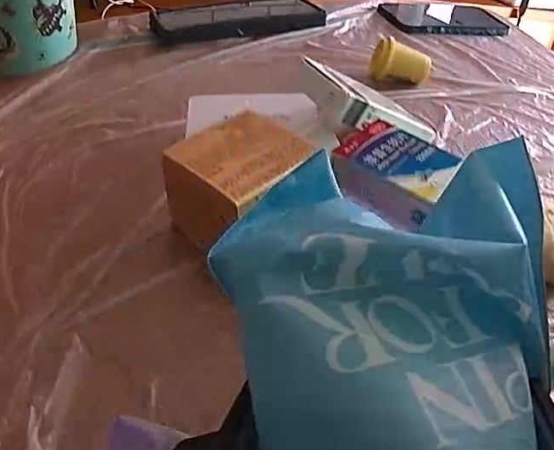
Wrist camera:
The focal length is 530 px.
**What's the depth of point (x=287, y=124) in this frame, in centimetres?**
30.7 cm

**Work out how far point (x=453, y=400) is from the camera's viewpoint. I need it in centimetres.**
8.4 cm

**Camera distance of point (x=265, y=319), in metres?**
0.094 m

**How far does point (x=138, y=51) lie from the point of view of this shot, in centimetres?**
42.5 cm

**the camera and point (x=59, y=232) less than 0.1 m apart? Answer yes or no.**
no

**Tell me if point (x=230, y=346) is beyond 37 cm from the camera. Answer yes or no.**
no

